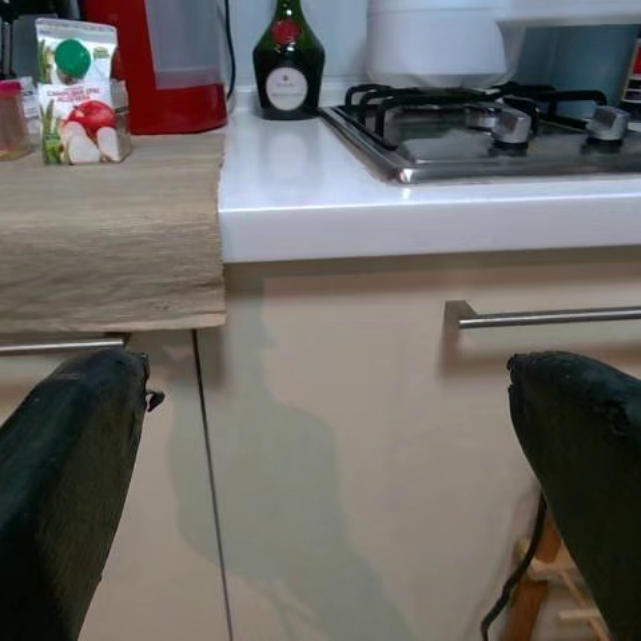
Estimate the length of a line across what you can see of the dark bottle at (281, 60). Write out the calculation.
Real span ≈ 9.4 cm
Opposite edges: (253, 60), (325, 60)
Apparent span = 325 - 253 = 72 px
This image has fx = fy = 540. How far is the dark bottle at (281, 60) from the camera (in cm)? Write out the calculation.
Distance = focal length × real span / apparent span = 540 × 9.4 / 72 = 70.5 cm
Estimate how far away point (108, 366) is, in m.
0.09
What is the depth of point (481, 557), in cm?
50.2
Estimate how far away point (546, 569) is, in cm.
46.4
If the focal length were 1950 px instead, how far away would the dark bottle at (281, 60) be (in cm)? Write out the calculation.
Distance = focal length × real span / apparent span = 1950 × 9.4 / 72 = 254.6 cm
